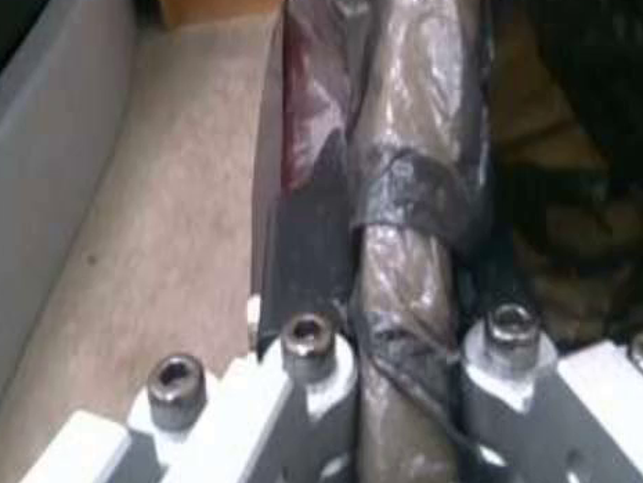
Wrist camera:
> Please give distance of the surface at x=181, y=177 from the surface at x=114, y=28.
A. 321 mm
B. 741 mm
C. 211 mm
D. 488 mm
C.
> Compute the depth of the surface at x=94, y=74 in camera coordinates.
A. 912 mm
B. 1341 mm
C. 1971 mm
A.
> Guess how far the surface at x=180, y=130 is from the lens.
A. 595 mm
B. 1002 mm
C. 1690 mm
B.
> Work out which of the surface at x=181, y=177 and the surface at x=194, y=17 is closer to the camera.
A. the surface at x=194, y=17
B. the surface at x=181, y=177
B.
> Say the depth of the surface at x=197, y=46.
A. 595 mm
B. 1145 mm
B.
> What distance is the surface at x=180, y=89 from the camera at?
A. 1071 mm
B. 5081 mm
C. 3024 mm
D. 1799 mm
A.
